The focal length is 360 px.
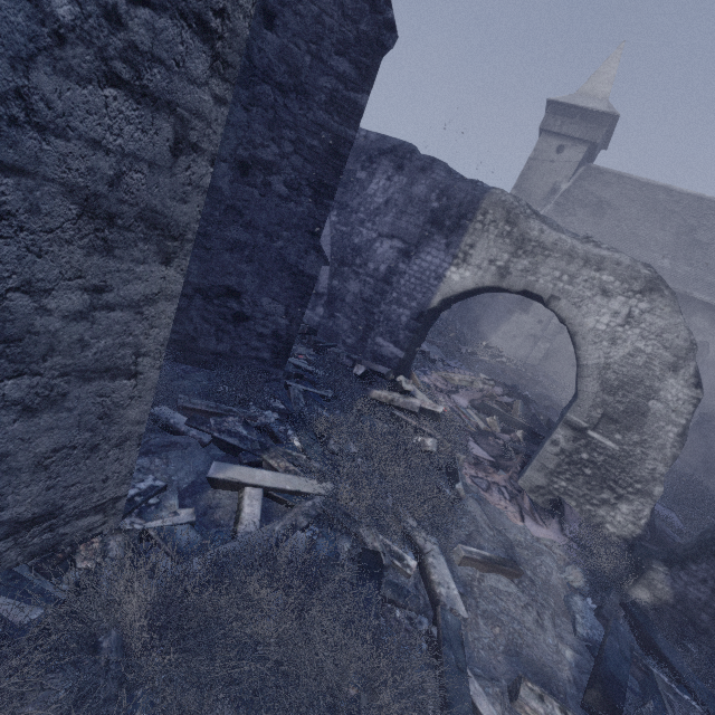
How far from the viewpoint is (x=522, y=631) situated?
11.2ft

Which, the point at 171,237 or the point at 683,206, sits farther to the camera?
the point at 683,206

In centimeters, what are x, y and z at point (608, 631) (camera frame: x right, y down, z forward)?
(254, 278, 362)

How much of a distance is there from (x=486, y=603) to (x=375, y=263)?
587 cm

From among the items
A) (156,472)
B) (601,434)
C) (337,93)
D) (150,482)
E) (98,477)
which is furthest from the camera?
(601,434)

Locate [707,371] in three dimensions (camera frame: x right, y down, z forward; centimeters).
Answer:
(1834, 73, 1872)

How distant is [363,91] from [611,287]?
440cm

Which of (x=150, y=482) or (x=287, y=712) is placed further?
(x=150, y=482)

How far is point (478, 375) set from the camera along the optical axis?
433 inches

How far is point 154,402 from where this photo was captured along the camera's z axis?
13.3 ft

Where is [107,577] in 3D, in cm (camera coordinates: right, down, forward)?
(-145, 128, 208)

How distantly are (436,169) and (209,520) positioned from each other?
667 cm

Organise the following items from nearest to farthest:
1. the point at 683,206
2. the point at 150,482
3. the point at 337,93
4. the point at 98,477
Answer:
the point at 98,477, the point at 150,482, the point at 337,93, the point at 683,206

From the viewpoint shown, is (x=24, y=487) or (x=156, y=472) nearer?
(x=24, y=487)

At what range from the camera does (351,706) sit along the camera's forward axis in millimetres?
2027

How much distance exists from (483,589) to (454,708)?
174 cm

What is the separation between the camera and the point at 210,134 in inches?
67.3

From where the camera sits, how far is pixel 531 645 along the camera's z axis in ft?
10.9

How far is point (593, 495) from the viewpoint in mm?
5398

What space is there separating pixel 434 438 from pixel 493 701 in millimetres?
3212

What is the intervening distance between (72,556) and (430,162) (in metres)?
7.37

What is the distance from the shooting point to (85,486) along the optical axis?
216 cm

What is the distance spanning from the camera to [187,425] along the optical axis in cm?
386
